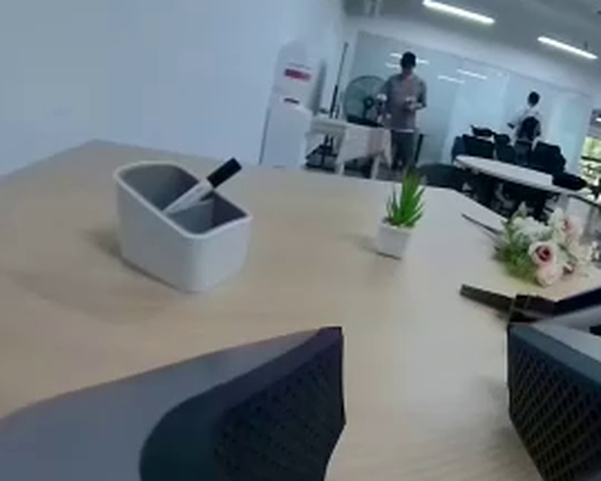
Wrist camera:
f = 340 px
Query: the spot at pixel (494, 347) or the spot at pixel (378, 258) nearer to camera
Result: The spot at pixel (494, 347)
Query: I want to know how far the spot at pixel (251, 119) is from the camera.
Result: 85.4 in
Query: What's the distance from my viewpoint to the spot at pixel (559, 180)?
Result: 62.6 in
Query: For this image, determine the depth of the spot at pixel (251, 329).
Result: 12.0 in
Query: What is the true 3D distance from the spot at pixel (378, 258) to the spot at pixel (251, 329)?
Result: 8.6 in
